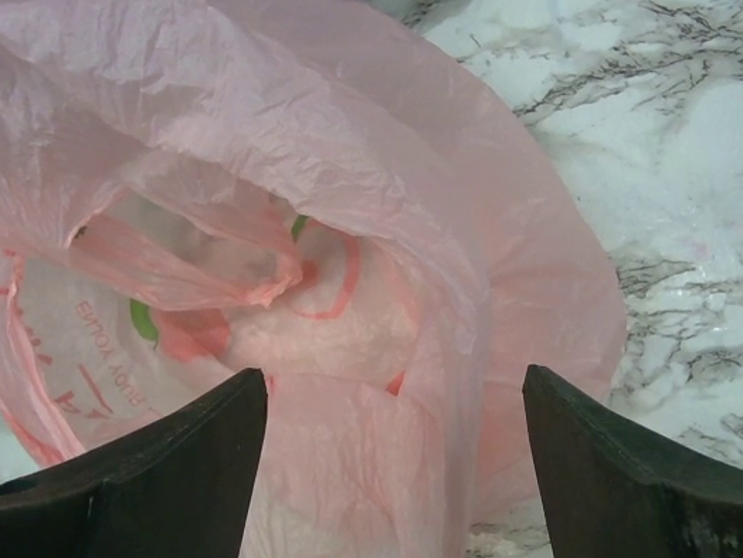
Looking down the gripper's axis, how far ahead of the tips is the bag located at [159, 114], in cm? Along where the gripper points, the separation between its tips and the bag located at [159, 114] is 9.8 cm.
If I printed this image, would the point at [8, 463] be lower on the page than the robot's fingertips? Yes.
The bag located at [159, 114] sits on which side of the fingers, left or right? The lateral correction needed for the bag located at [159, 114] is to the left.
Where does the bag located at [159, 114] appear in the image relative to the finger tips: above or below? In the image, the bag located at [159, 114] is above the finger tips.
